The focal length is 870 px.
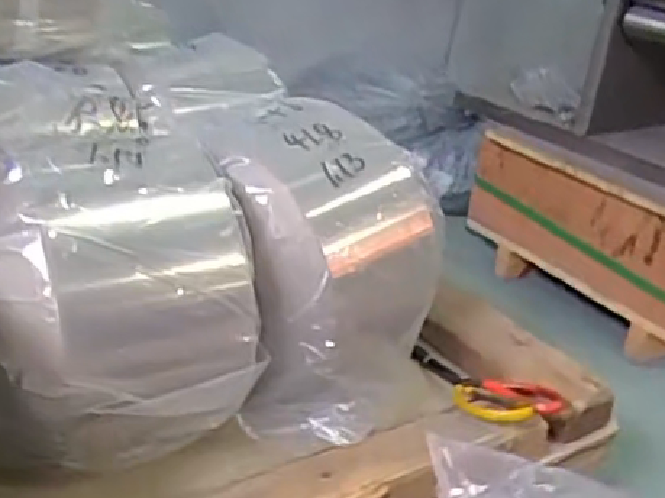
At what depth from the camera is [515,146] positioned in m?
1.36

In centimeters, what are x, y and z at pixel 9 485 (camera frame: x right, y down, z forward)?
(-24.8, 18.1, 66.3)

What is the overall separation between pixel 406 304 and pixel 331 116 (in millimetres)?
183

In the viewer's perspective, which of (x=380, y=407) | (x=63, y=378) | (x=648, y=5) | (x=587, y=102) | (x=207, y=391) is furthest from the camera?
(x=587, y=102)

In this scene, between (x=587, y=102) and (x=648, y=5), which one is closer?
(x=648, y=5)

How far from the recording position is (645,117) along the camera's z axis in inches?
57.16

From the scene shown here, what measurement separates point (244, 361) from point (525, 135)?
81.1 centimetres

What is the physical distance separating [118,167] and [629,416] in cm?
89.4

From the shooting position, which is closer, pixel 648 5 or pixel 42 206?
pixel 42 206

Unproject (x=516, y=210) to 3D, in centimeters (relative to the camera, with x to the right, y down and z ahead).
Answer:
(28.2, -5.9, 134.3)

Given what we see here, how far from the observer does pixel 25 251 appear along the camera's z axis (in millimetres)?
586

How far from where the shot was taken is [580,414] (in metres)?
0.78

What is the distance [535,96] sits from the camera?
1.39 metres

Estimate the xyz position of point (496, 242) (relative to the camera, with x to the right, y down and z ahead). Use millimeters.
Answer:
(271, -11, 1448)

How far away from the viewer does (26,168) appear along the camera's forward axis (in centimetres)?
61.1

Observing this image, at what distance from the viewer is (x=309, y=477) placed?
2.153 ft

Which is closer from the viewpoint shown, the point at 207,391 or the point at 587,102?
the point at 207,391

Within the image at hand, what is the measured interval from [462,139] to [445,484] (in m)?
1.06

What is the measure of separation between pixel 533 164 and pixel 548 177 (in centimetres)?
3.3

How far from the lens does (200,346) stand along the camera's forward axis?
660mm

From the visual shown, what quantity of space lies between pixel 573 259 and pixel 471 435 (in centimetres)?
62.5

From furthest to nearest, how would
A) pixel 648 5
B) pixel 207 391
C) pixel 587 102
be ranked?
pixel 587 102 > pixel 648 5 > pixel 207 391

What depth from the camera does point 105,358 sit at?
64.5cm
